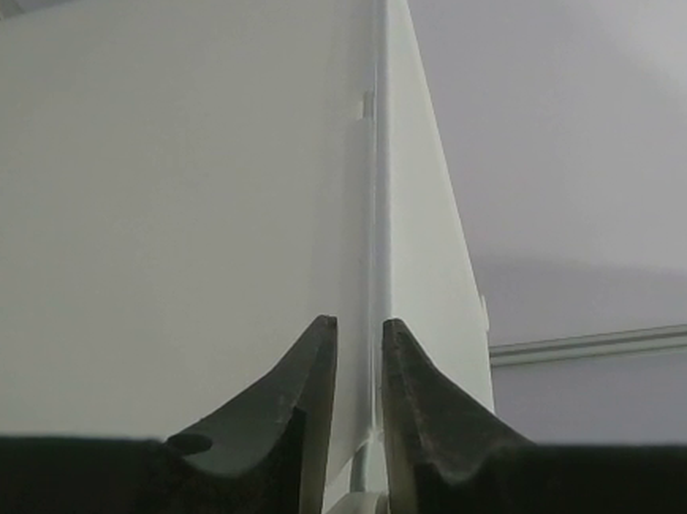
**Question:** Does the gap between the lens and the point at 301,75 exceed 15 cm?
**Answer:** Yes

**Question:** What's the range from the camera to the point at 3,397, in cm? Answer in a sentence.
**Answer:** Seen from the camera, the point at 3,397 lies at a depth of 21.2 cm.

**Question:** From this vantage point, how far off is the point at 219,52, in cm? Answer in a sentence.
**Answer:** The camera's distance to the point at 219,52 comes out to 27.7 cm.

